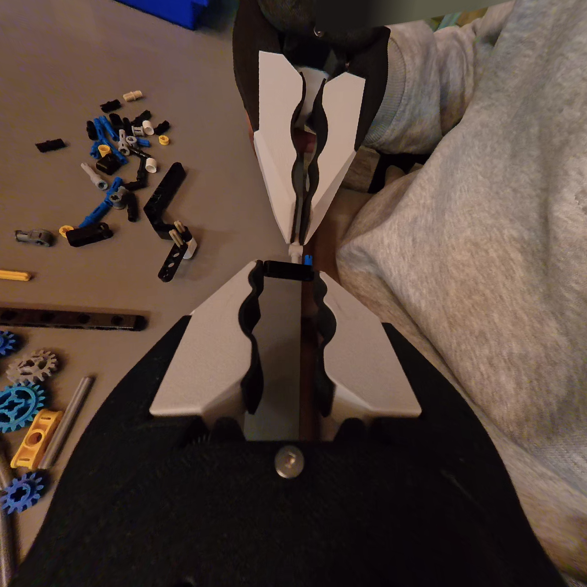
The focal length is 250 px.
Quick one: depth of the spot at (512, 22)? Depth: 7.9 in.
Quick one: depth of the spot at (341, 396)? Depth: 2.7 in.
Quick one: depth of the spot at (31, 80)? Depth: 7.9 in.
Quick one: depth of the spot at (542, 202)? Depth: 5.9 in.
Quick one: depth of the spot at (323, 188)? Depth: 5.8 in.
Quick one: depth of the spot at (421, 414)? Depth: 2.5 in.
